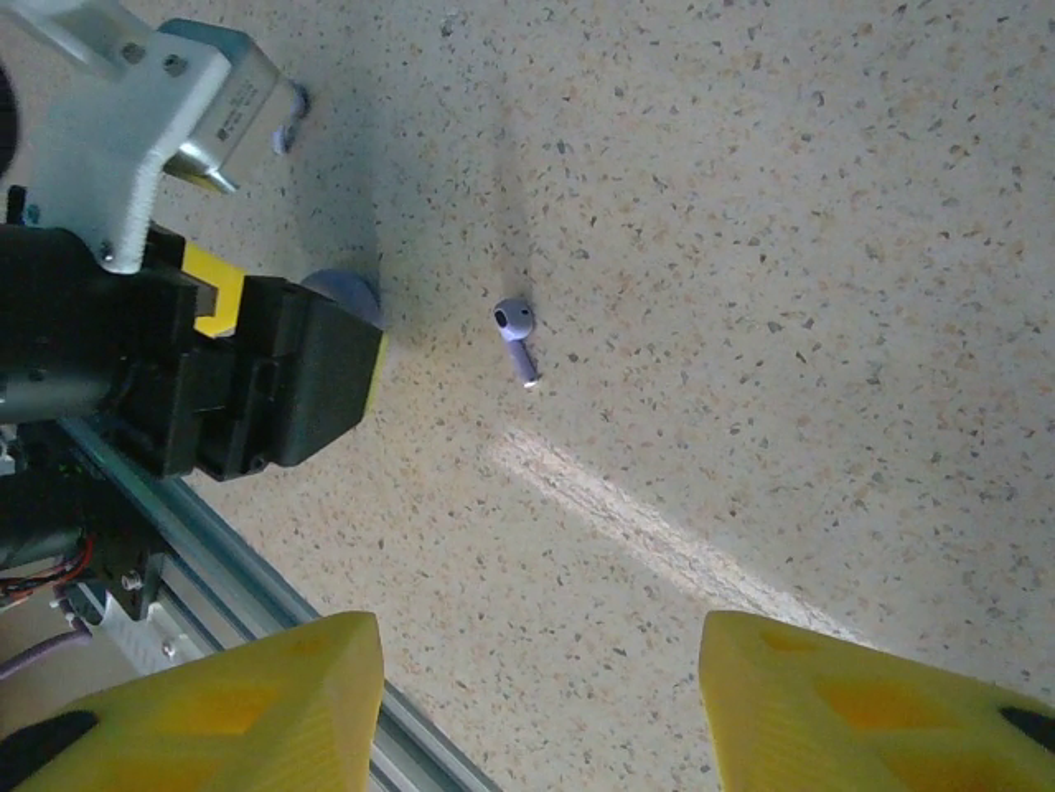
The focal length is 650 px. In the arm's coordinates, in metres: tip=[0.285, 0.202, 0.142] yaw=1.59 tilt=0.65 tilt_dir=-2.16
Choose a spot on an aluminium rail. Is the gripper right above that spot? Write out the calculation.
Aluminium rail: at (248, 578)
Spot straight below the gripper: (759, 471)
Error right in the image ≈ -0.286 m
Error up in the image ≈ -0.095 m
Image right, in the arm's axes = (cos(yaw), sin(yaw)) = (cos(1.59), sin(1.59)) = (-0.019, 1.000)
Image up, in the arm's axes = (-sin(yaw), cos(yaw)) = (-1.000, -0.019)
Move = error right × image right + error up × image up = -0.286 × (-0.019, 1.000) + (-0.095) × (-1.000, -0.019) = (0.100, -0.284) m
New position = tip + move = (0.285, 0.202) + (0.100, -0.284) = (0.385, -0.082) m
Length of the move = √(0.100² + (-0.284)²) = 0.301 m
Lined up (within 0.02 m)? 0.301 ≥ 0.02, so no
